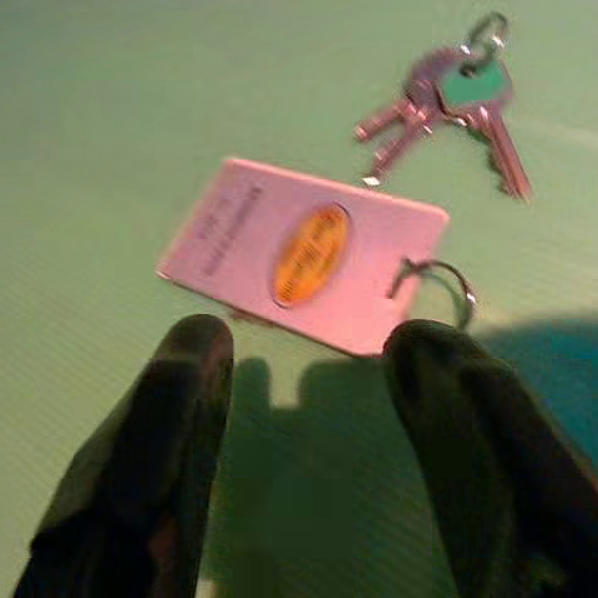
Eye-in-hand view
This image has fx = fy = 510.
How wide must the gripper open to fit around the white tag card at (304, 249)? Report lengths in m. 0.047 meters
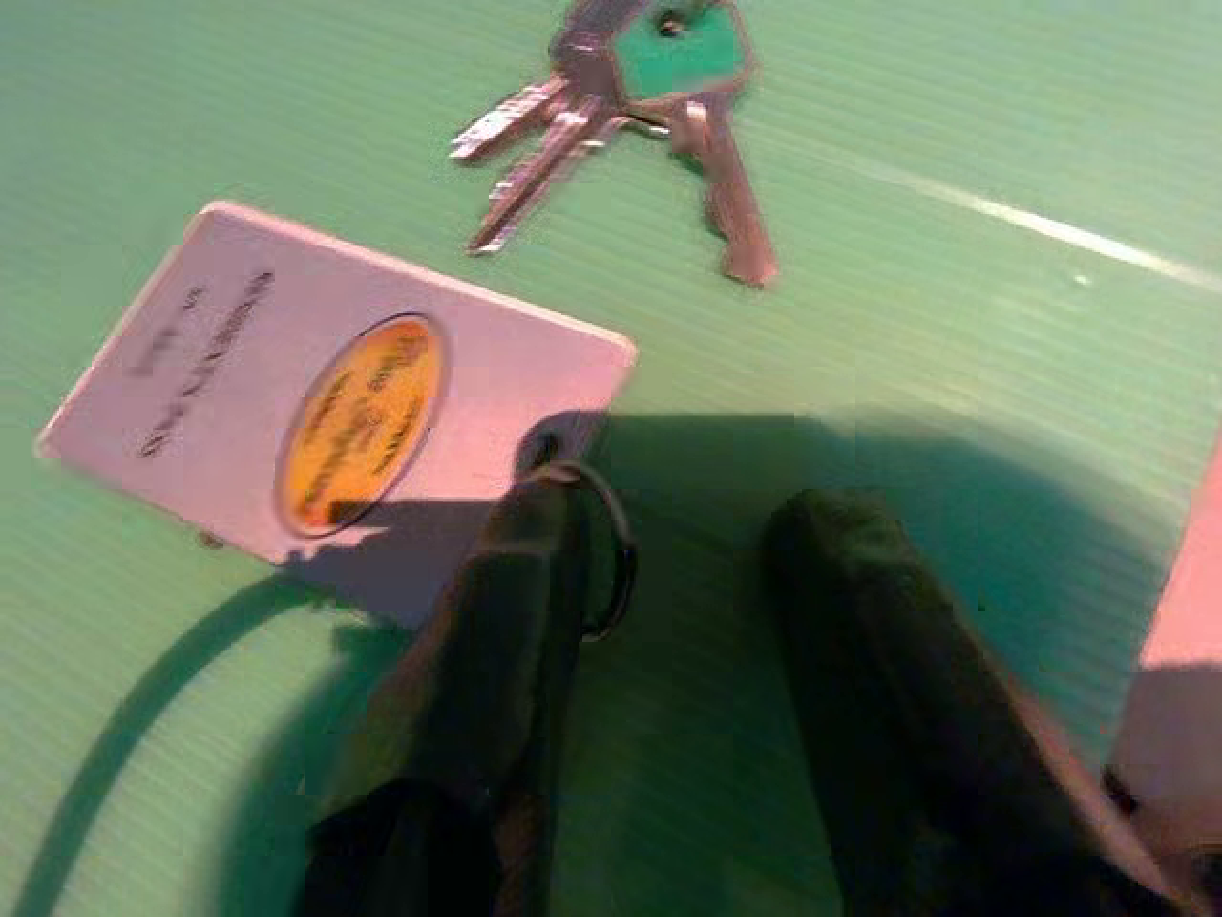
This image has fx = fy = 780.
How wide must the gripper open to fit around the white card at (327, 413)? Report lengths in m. 0.050 meters
